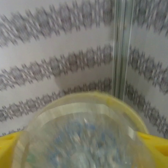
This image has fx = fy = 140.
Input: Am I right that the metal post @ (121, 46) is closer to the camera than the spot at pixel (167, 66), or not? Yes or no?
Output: no
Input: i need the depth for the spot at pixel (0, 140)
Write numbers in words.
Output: seven centimetres
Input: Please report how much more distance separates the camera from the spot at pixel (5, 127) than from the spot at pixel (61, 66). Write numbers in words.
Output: seven centimetres
